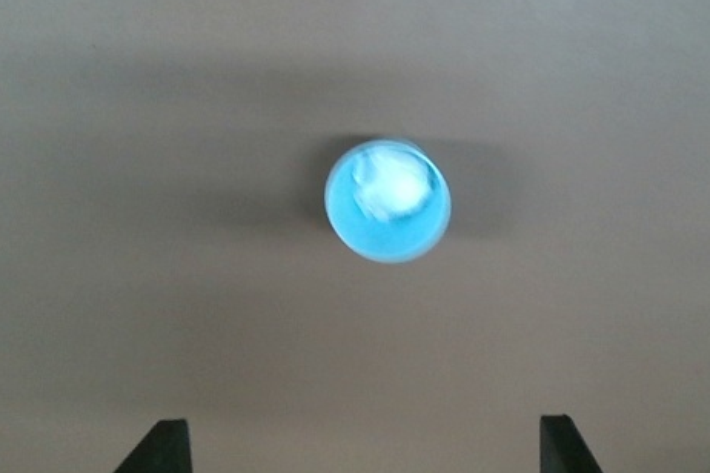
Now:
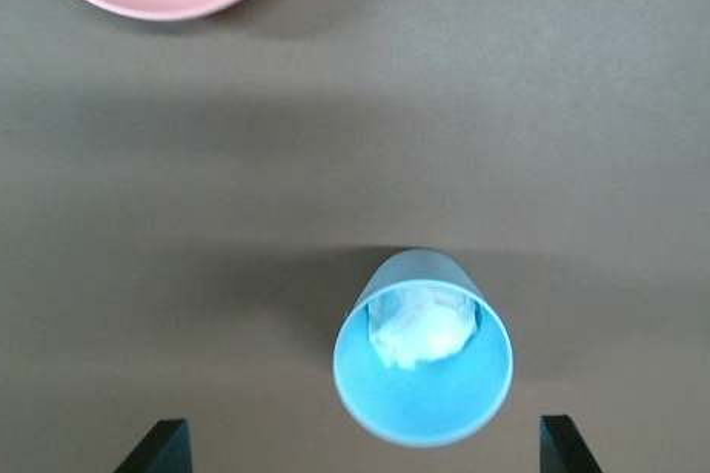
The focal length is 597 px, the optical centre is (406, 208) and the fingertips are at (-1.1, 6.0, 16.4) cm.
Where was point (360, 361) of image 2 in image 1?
[348, 211]
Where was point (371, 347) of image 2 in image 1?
[355, 204]
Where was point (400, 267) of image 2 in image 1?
[374, 143]
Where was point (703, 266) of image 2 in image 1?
[604, 154]
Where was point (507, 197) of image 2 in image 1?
[456, 98]
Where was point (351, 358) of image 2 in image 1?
[341, 208]
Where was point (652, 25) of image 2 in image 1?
out of view
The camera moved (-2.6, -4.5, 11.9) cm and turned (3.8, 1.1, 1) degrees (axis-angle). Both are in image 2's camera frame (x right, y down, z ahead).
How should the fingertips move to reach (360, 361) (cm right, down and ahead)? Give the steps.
In image 1: (348, 211)
Lens distortion: small
Corrected for the turn = (348, 211) rotated by (-3.8, -1.1, -1) degrees = (337, 252)
Disparity in y = 252 - 361 = -109 px
Pixels from centre = 252 - 208 = 44 px
Depth = (focal length * move down - pixels from centre * move ahead) / disparity = (597 * (-4.5) - 44 * 11.9) / (-109) = (-2686.5 - 523.6) / (-109) = -3210.1 / (-109) = 29.5 cm
Right of the camera = (x - centre x) * depth / focal length = (360 - 406) * 29.5 / 597 = -2.3 cm
Down from the camera = (y - centre y) * depth / focal length = (361 - 208) * 29.5 / 597 = 7.6 cm
From the fingertips = (right, down, depth) - fingertips = (-2.3, 7.6, 29.5) - (-1.1, 6.0, 16.4) = (-1.2, 1.6, 13.1) cm
Would the fingertips close on that exact spot? no
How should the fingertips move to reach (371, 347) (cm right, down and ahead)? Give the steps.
In image 1: (355, 204)
Lens distortion: small
Corrected for the turn = (355, 204) rotated by (-3.8, -1.1, -1) degrees = (344, 245)
Disparity in y = 245 - 347 = -102 px
Pixels from centre = 245 - 208 = 37 px
Depth = (focal length * move down - pixels from centre * move ahead) / disparity = (597 * (-4.5) - 37 * 11.9) / (-102) = (-2686.5 - 440.3) / (-102) = -3126.8 / (-102) = 30.7 cm
Right of the camera = (x - centre x) * depth / focal length = (371 - 406) * 30.7 / 597 = -1.8 cm
Down from the camera = (y - centre y) * depth / focal length = (347 - 208) * 30.7 / 597 = 7.1 cm
From the fingertips = (right, down, depth) - fingertips = (-1.8, 7.1, 30.7) - (-1.1, 6.0, 16.4) = (-0.7, 1.1, 14.3) cm
Would the fingertips close on that exact spot? no
